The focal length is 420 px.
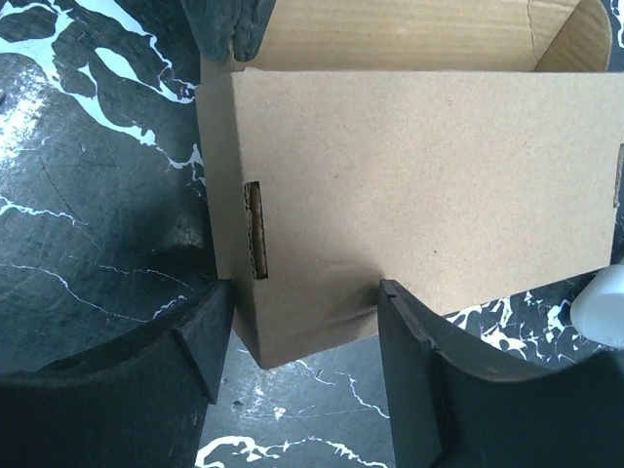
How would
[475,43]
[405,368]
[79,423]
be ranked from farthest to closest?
[475,43] > [405,368] > [79,423]

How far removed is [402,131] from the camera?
0.142 m

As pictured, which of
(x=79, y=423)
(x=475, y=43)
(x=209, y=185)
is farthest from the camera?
(x=475, y=43)

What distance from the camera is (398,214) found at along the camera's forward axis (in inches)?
5.79

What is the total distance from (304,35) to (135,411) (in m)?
0.147

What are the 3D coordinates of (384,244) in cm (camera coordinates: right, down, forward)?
(2.5, 0.4, 14.7)

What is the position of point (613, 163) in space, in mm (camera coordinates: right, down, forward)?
(136, -32, 185)

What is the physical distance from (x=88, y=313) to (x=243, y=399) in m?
0.076

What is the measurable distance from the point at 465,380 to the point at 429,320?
0.042 meters

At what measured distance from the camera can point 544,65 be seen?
22.0 centimetres

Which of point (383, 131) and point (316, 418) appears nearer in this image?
point (383, 131)

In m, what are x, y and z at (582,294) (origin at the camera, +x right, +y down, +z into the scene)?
(0.173, 0.039, 0.263)

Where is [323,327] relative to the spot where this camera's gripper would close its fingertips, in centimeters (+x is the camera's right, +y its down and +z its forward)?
(0.7, 1.2, -0.7)

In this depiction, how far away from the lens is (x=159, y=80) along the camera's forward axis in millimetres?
159

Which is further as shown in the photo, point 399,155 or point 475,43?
point 475,43

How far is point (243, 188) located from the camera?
4.95 inches

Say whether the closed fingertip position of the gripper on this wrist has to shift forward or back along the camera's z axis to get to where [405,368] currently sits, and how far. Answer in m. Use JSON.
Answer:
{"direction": "back", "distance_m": 0.051}

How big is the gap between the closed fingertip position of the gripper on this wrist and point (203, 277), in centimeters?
4.9

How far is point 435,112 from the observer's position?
0.479 feet

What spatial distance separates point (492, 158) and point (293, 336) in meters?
0.100

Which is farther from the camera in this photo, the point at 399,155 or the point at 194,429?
the point at 399,155

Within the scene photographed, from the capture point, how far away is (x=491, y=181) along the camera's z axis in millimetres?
161

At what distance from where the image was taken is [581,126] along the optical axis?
17.4cm

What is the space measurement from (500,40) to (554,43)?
0.116ft

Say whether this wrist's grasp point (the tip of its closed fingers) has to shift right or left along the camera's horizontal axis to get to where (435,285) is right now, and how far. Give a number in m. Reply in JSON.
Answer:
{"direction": "right", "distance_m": 0.050}

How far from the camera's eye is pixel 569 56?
0.693 ft

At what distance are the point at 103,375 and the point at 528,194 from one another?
0.163 m
